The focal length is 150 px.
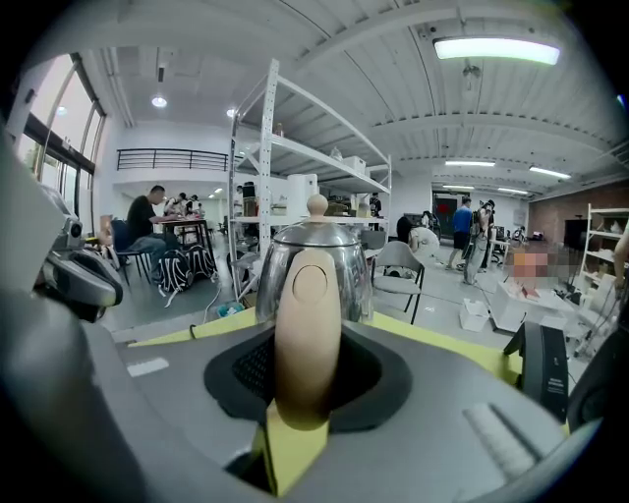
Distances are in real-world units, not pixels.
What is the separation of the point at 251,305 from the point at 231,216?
2.458 ft

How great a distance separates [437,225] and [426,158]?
75.23 inches

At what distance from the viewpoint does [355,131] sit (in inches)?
45.12

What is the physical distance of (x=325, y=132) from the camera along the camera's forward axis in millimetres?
1218

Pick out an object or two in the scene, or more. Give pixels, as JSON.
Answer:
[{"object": "beige handle", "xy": [307, 324]}]

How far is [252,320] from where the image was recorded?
1.188 feet

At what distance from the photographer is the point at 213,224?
216.73 inches

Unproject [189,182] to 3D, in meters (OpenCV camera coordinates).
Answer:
(-4.709, -2.505, 4.496)

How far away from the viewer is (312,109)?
34.73 inches

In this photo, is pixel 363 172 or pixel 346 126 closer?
pixel 346 126

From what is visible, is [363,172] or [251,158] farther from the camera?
[363,172]

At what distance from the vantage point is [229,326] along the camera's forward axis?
32.8 cm

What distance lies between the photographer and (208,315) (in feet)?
3.386

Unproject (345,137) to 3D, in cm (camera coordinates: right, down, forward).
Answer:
(33.5, -111.2, 128.3)

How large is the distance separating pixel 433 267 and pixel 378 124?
3.286 meters

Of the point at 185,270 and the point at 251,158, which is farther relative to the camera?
the point at 185,270

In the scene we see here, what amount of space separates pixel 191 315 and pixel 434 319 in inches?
97.19

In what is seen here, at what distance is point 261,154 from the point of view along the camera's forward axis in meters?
0.635
